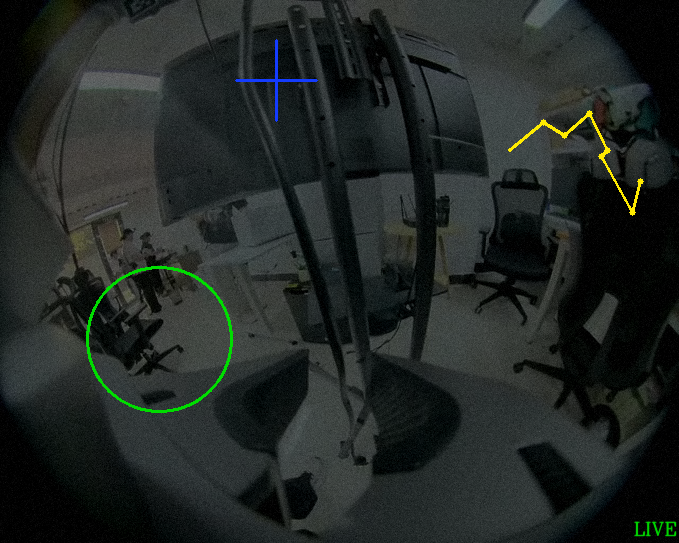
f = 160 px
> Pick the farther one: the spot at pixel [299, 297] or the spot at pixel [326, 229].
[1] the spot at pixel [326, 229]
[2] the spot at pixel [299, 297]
1
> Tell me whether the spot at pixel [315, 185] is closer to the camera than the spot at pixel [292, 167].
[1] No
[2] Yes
1
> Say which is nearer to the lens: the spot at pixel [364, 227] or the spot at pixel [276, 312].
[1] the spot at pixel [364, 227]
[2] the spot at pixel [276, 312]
1
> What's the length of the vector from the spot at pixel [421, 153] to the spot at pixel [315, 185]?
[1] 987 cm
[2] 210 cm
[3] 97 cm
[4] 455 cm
3
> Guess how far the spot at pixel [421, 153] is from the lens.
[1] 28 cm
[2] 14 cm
1
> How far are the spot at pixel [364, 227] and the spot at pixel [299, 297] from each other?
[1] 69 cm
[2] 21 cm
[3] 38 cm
1
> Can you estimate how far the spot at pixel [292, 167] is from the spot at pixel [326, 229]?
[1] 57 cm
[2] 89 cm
2
